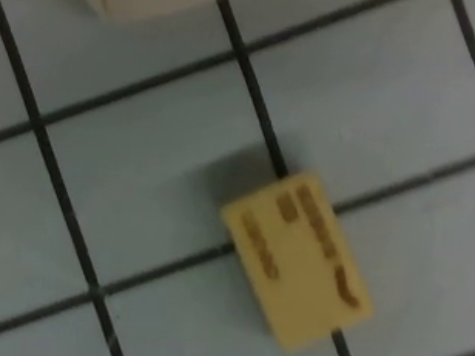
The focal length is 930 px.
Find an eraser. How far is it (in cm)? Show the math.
Location: (298, 265)
Edge pixels: (264, 187), (331, 335)
Size in the image = sqrt((331 - 264)^2 + (335 - 187)^2) = 162 px
True size ≈ 3.6 cm
Distance = focal length * true size / size in the image = 930 * 3.6 / 162 = 20.7 cm
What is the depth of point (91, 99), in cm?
21.3
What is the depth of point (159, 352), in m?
0.213
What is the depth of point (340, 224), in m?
0.213
